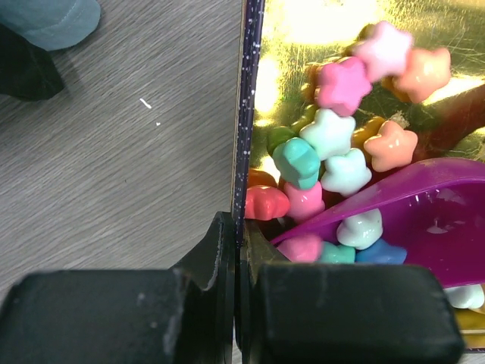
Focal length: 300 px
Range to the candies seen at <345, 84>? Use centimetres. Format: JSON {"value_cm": 14}
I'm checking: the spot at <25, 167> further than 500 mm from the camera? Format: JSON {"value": false}
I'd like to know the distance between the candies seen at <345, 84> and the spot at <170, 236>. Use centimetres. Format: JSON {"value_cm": 16}
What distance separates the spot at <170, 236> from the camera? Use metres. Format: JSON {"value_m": 0.22}
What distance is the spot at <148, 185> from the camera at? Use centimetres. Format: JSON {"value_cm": 22}
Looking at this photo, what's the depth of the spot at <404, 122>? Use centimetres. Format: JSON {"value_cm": 16}
